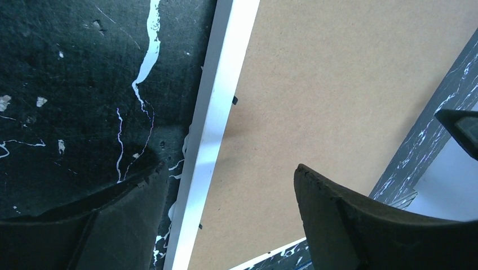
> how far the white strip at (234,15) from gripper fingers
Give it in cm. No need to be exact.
The gap is 8 cm.
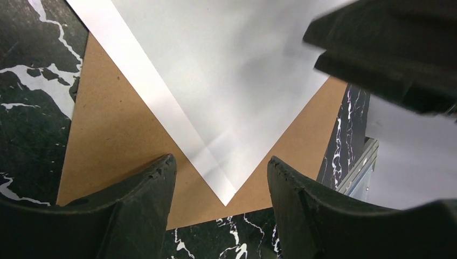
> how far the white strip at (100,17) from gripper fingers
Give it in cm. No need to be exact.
The gap is 10 cm.
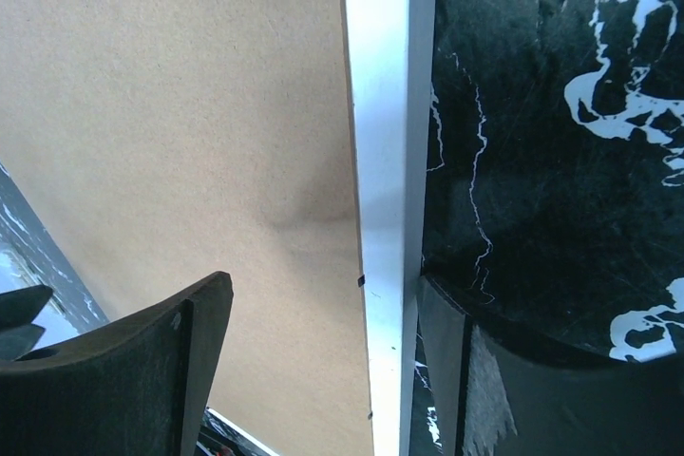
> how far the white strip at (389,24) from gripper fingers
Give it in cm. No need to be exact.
The gap is 9 cm.
